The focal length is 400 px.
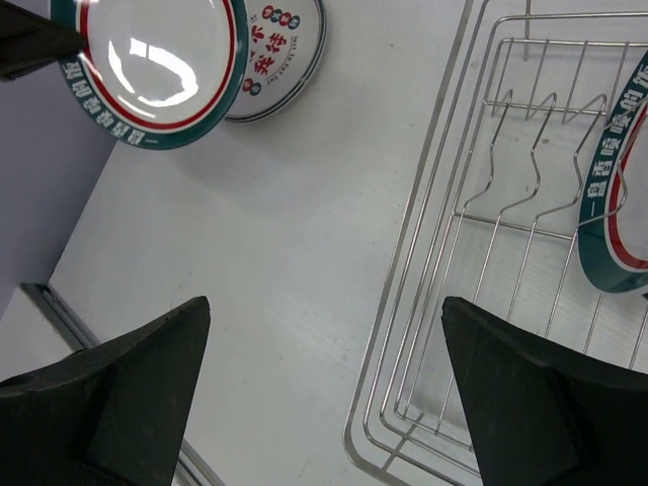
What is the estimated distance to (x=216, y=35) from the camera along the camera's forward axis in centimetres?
33.6

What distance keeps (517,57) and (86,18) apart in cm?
40.7

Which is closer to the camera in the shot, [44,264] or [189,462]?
[189,462]

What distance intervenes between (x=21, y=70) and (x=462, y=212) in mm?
421

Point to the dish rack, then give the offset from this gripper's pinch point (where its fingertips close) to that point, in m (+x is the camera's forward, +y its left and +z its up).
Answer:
[456,254], offset (0.231, -0.123, 0.015)

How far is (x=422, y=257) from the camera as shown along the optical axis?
1.291 ft

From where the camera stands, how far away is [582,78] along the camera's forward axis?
354 mm

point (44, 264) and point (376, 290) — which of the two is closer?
point (376, 290)

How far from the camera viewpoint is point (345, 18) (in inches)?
18.62

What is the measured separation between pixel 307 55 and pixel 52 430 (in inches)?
19.13

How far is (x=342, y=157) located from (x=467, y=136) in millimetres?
134

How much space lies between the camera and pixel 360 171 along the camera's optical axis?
43.6 cm

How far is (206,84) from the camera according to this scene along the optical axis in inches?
13.64

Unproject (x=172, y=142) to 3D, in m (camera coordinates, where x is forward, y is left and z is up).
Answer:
(0.365, 0.144, 0.095)

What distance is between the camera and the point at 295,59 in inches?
18.99

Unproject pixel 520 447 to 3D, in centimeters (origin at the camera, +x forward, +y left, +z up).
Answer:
(9.0, -4.4, -4.6)

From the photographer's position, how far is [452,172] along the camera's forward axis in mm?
393

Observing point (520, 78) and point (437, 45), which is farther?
point (437, 45)
